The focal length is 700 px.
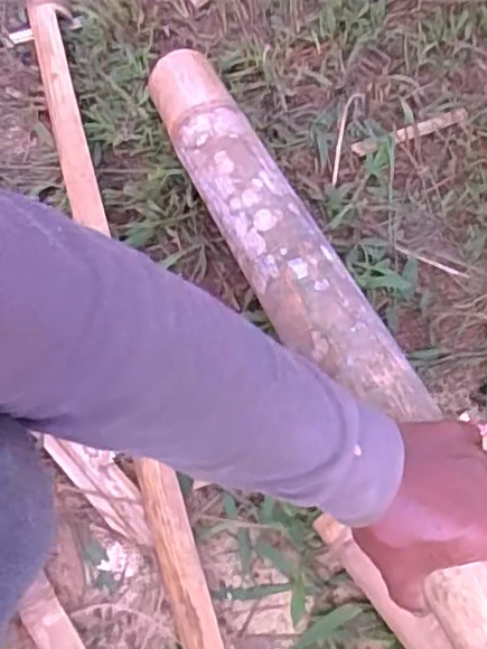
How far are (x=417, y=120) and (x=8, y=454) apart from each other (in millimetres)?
716

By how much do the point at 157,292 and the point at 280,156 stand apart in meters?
0.520

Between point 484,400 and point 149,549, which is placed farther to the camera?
point 484,400

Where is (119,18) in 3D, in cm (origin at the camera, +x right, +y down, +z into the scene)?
(-15.0, -37.1, 85.4)

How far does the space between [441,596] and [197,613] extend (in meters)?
0.202

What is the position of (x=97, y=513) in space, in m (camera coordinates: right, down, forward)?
(-0.123, 0.161, 0.599)

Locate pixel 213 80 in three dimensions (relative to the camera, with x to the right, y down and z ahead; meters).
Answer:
(-0.031, -0.251, 0.720)

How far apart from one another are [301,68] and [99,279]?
0.667 meters

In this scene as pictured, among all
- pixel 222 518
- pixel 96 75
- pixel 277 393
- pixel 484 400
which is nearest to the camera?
pixel 277 393

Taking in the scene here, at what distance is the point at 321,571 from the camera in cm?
60.2

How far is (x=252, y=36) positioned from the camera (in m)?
0.868

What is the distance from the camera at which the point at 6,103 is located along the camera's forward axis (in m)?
0.783

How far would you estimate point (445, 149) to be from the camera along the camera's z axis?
83.0cm

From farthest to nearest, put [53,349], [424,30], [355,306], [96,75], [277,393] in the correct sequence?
[424,30] > [96,75] > [355,306] > [277,393] > [53,349]

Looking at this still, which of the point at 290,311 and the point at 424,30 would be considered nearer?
the point at 290,311

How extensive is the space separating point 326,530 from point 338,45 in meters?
0.615

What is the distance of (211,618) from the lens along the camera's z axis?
541 millimetres

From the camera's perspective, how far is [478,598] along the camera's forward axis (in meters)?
0.417

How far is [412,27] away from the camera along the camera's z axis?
922 mm

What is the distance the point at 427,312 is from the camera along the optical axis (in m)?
0.703

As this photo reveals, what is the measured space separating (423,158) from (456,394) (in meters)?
0.300

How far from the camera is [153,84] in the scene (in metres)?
0.766

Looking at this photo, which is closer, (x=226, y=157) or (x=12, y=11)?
(x=226, y=157)
